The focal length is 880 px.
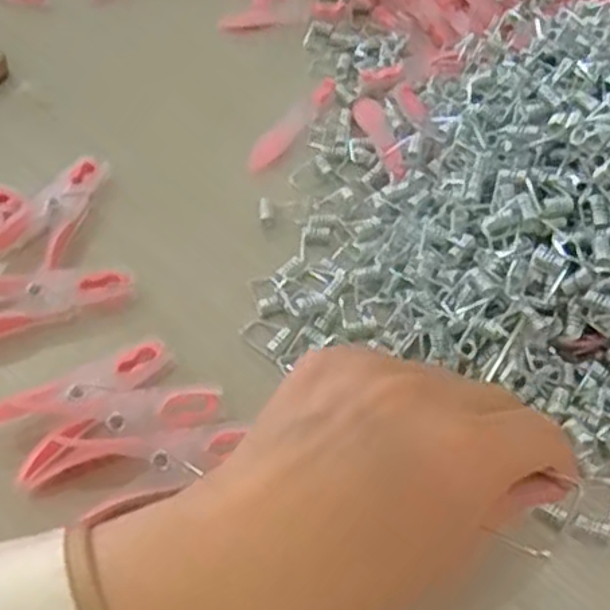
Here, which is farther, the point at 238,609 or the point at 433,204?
the point at 433,204

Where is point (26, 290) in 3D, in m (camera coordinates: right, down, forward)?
(-0.122, -0.006, 0.392)

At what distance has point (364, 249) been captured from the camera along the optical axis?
41.2cm

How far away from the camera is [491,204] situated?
1.273ft

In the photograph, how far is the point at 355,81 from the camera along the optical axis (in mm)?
494

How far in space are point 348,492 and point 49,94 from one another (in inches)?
14.06

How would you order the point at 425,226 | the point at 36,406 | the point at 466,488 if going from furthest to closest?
the point at 425,226, the point at 36,406, the point at 466,488

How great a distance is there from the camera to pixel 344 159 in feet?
1.494

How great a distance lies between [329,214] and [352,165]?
3.4cm

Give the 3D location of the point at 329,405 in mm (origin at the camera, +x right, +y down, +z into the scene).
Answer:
(7, 30, 261)

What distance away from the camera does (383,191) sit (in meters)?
0.427

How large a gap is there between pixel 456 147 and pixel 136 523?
0.790 feet

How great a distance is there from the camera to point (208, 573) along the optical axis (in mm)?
245

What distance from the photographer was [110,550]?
0.828 feet

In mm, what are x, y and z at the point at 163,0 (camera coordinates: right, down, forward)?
(-89, -192, 563)

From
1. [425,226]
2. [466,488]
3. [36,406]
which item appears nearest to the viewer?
[466,488]

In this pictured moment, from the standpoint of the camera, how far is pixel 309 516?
244 millimetres

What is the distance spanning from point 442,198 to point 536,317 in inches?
3.00

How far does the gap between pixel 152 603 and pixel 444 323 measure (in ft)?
0.595

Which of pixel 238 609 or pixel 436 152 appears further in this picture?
pixel 436 152

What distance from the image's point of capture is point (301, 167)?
455mm

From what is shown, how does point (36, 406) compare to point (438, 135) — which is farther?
point (438, 135)
